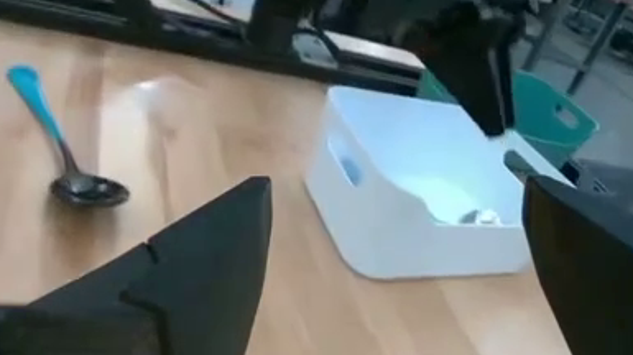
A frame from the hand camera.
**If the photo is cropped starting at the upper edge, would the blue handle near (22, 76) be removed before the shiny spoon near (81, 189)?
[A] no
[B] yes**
[B]

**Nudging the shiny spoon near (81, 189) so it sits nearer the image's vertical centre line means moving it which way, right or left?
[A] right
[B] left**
[A]

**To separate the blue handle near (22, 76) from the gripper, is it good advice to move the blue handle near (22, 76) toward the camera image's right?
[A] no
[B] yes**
[A]

